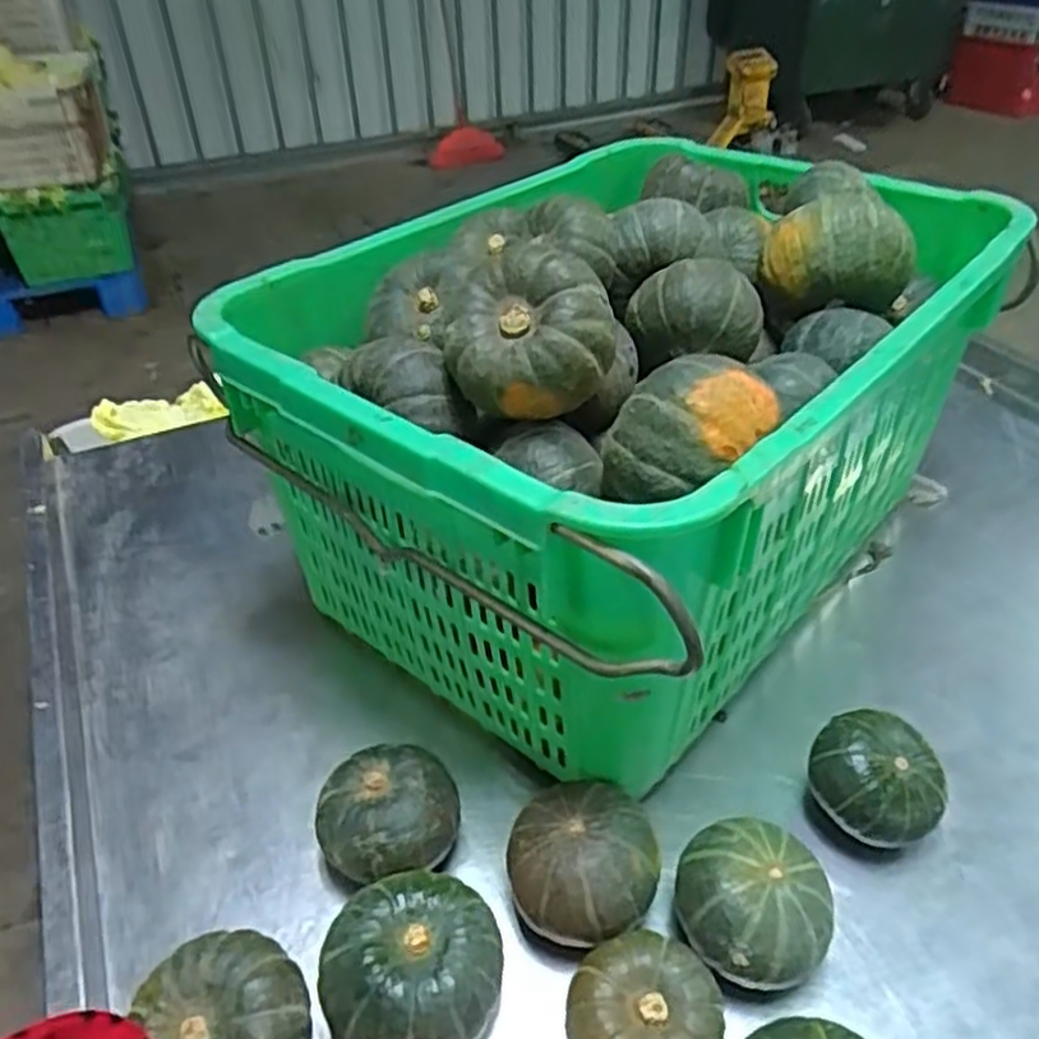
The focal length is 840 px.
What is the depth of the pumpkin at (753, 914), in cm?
51.2
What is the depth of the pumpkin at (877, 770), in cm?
58.4
